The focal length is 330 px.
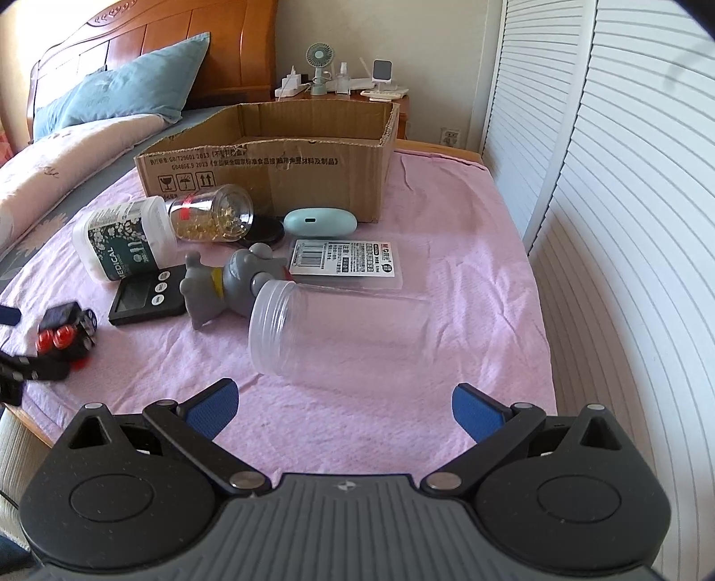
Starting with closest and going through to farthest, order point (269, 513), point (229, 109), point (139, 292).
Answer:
point (269, 513) < point (139, 292) < point (229, 109)

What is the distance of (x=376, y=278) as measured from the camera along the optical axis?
0.770ft

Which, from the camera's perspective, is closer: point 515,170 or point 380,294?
point 380,294

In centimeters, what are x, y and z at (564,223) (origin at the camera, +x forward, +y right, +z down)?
(48.3, 38.2, -14.8)

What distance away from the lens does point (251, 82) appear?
0.975 metres

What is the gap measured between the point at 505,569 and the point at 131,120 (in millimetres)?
1129

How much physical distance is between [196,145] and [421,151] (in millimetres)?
315

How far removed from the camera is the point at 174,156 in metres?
0.257

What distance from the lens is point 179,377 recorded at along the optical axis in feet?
0.597

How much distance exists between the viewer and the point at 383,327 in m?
0.213

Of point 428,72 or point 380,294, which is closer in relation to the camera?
point 380,294

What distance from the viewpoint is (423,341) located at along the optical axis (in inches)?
8.09

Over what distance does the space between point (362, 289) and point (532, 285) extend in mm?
142

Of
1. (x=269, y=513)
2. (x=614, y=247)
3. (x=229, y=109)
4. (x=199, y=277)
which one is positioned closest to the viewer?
(x=269, y=513)

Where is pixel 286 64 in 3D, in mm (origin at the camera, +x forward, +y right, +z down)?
(1043, -242, -961)

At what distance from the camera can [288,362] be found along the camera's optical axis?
16.3 cm

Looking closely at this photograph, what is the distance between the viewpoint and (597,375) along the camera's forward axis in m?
0.351

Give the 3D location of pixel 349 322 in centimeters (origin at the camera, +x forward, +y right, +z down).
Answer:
(21.6, 0.1, 1.0)

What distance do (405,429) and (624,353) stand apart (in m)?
0.337

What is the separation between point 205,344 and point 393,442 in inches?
5.16

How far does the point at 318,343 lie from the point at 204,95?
1277mm

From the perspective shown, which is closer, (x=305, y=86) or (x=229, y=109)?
(x=229, y=109)

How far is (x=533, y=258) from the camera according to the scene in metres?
0.612
